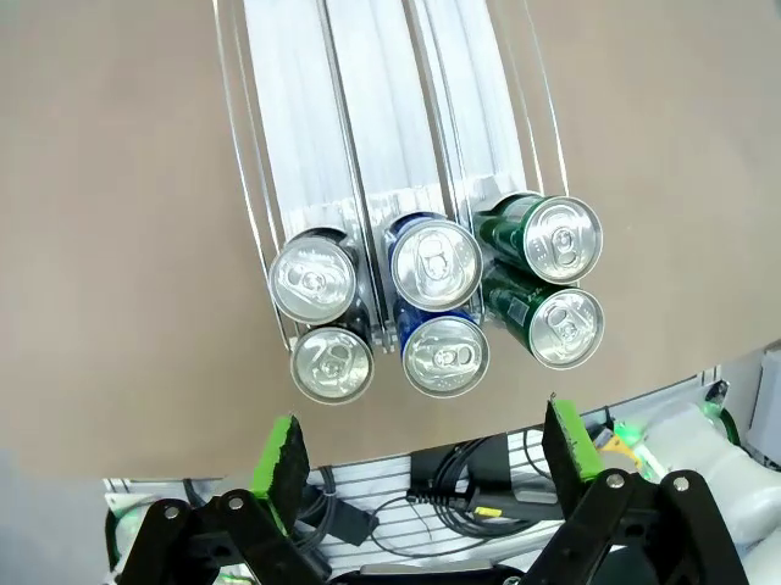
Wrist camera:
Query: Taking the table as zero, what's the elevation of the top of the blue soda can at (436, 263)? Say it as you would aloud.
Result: Fourteen centimetres
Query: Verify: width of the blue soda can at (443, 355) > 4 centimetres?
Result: Yes
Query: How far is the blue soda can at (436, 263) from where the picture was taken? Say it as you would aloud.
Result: Twenty-four centimetres
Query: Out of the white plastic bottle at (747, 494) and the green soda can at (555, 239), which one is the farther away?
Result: The white plastic bottle
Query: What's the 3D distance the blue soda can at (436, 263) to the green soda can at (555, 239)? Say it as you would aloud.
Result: Seven centimetres
